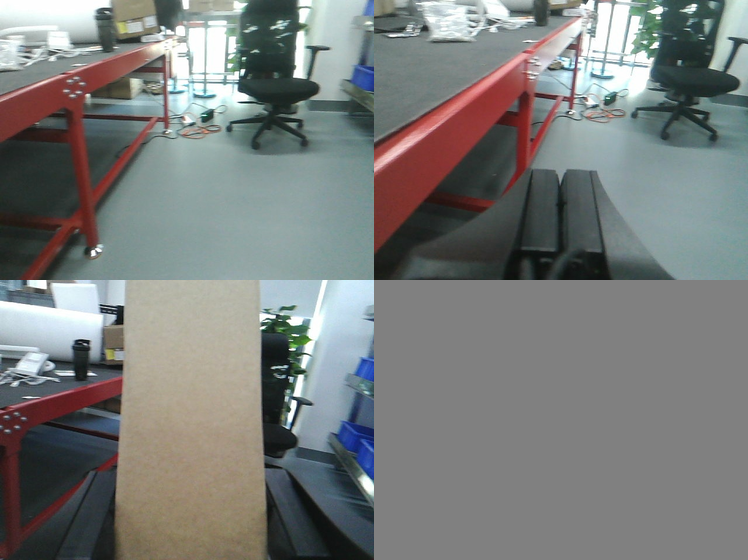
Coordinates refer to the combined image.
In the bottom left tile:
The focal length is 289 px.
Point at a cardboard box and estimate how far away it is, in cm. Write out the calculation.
Pixel: (190, 396)
Endpoints: (121, 420), (261, 420)
Span in the image = 261 - 121 = 140 px
Actual span ≈ 4.5 cm
Depth = focal length · actual span / span in the image = 289 · 4.5 / 140 = 9.3 cm
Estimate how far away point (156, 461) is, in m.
0.09
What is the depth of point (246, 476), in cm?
9.1
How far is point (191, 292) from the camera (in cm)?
9.7
